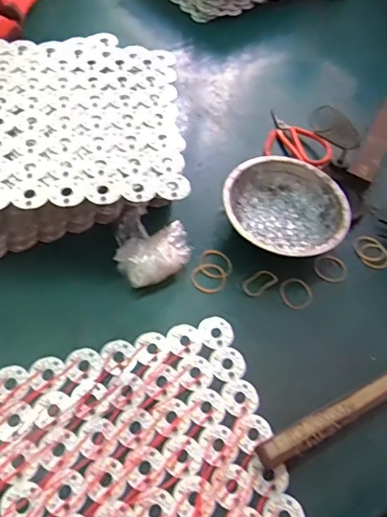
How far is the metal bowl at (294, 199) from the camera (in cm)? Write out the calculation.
Endpoints: (223, 206), (350, 206)
Real size ≈ 13.4 cm
Apparent size = 350 − 223 = 127 px
Focal length ≈ 470 px
Distance = focal length × real size ÷ apparent size = 470 × 13.4 ÷ 127 = 49.6 cm
